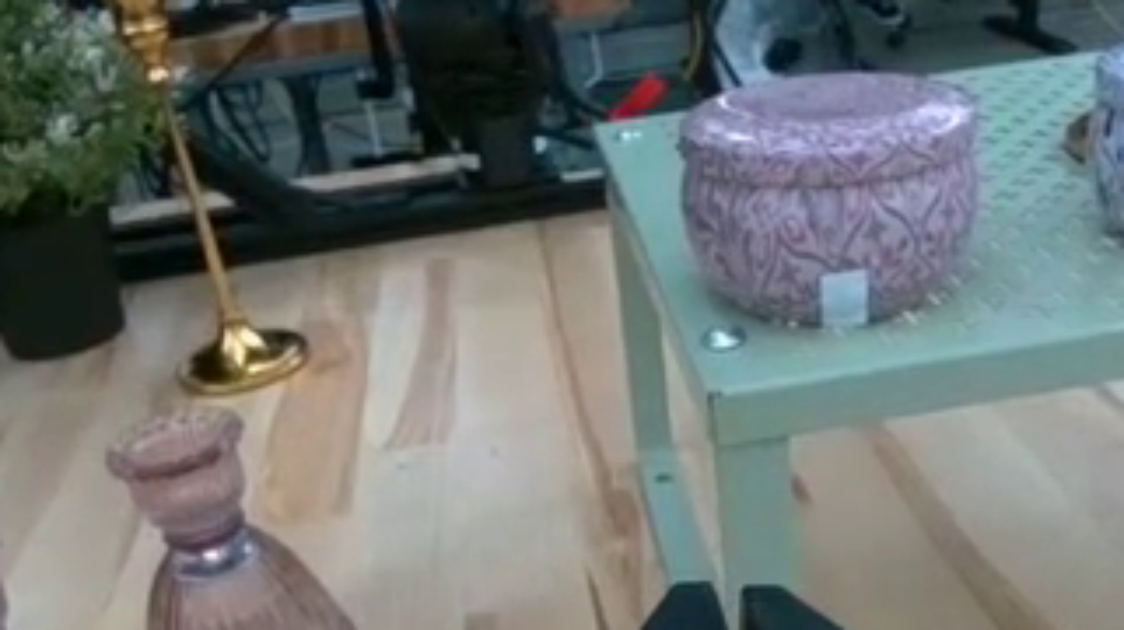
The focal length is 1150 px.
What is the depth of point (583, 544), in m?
0.418
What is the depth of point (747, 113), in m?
0.240
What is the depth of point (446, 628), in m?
0.384
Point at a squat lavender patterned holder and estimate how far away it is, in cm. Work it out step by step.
Position in the image: (831, 155)
Opposite edges: (684, 199), (975, 199)
Size in pixels = 975 - 684 = 291 px
Real size ≈ 5.9 cm
Distance from the camera = focal length × real size / size in pixels = 1150 × 5.9 / 291 = 23.3 cm
